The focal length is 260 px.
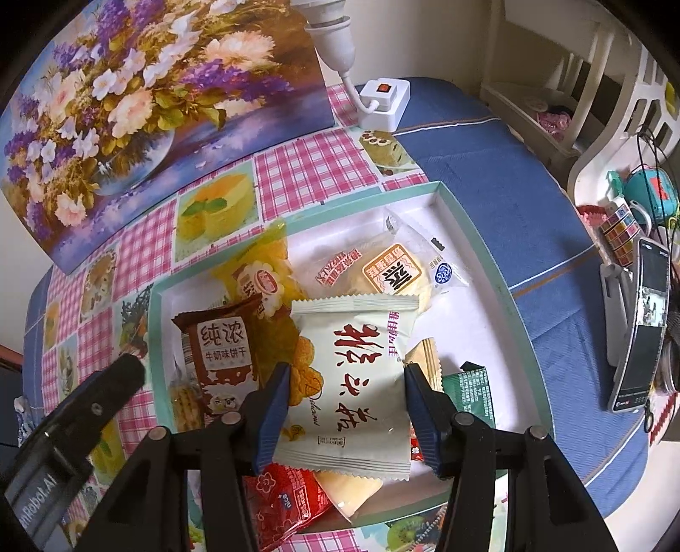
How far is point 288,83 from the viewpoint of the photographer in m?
0.23

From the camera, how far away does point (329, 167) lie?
0.858ft

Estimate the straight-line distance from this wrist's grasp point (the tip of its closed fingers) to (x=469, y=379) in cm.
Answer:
8.2

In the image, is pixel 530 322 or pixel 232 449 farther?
pixel 530 322

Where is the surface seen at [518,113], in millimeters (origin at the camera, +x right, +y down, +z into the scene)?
(284, -303, 271)

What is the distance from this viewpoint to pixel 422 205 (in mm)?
222

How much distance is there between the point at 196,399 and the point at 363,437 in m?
0.14

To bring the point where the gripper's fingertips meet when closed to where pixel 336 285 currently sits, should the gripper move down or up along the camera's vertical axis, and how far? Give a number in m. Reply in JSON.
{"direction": "up", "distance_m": 0.045}

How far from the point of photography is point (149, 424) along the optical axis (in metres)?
0.19

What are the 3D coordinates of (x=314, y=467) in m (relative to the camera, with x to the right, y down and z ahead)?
(-0.013, 0.074, 0.097)

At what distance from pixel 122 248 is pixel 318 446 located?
0.40 metres

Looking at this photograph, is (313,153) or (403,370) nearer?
(403,370)

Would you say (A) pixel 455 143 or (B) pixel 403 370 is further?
(A) pixel 455 143

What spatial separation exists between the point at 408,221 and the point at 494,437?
0.639 feet

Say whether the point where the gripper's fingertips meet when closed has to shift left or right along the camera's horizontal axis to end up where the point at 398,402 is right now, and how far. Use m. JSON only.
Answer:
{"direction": "right", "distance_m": 0.022}

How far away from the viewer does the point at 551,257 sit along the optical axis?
7.65 inches

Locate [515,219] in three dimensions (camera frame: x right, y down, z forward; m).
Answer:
(0.171, -0.080, 0.212)

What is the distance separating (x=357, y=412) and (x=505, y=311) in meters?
0.14

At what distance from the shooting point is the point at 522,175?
0.23 meters

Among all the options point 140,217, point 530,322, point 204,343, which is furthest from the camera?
point 140,217

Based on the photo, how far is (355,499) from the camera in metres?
0.13

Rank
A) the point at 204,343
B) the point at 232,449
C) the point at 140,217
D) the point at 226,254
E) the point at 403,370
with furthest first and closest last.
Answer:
the point at 140,217, the point at 226,254, the point at 204,343, the point at 403,370, the point at 232,449

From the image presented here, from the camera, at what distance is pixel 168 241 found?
0.26 m

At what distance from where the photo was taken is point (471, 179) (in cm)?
23.4

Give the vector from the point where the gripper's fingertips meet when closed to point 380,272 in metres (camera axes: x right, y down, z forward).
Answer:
(0.021, -0.053, 0.029)

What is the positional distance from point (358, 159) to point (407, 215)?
97mm

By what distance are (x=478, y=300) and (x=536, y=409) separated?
0.331 ft
